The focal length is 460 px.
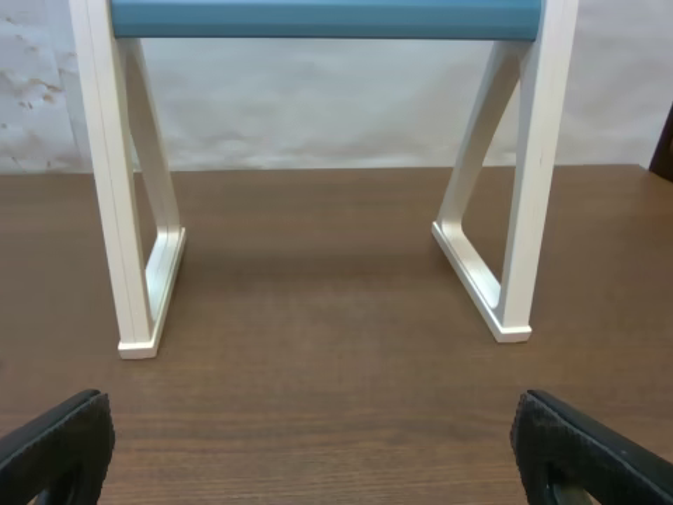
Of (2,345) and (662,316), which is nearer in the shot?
(2,345)

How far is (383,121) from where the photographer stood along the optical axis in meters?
0.61

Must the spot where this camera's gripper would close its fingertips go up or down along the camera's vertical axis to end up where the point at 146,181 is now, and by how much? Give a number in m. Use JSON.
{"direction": "up", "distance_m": 0.095}

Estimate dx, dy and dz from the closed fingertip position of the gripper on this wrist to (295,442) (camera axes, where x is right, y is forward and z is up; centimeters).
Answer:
(-2.1, 18.3, -8.6)

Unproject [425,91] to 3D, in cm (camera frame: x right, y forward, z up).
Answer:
(11.5, 60.6, 20.9)

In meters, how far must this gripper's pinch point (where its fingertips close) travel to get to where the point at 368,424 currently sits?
0.21

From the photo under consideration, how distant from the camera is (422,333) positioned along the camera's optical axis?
1.214ft

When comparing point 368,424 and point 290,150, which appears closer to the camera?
point 368,424

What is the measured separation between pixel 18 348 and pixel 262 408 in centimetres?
19.5

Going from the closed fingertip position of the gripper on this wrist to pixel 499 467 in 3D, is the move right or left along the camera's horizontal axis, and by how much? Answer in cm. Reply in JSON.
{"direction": "right", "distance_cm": 10.2}

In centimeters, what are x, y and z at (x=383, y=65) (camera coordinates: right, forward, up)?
(5.9, 58.1, 23.5)

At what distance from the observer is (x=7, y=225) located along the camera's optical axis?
0.47 m

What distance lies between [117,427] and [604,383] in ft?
1.10

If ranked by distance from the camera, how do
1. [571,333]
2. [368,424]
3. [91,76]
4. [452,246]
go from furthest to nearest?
[452,246] > [571,333] > [368,424] > [91,76]

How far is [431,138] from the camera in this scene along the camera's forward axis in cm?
63.5

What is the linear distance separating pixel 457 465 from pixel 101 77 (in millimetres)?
312

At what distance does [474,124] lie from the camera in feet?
1.28

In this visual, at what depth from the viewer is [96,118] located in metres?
0.27

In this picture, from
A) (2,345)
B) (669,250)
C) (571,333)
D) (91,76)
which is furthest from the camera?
(669,250)

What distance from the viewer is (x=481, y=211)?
0.55m

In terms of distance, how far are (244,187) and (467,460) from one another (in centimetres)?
41.0

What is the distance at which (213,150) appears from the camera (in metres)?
0.60

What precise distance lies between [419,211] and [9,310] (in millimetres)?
420

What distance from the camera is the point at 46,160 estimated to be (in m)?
0.57

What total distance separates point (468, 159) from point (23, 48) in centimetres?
50.9

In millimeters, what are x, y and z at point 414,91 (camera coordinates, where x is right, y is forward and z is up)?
(101, 603, 209)
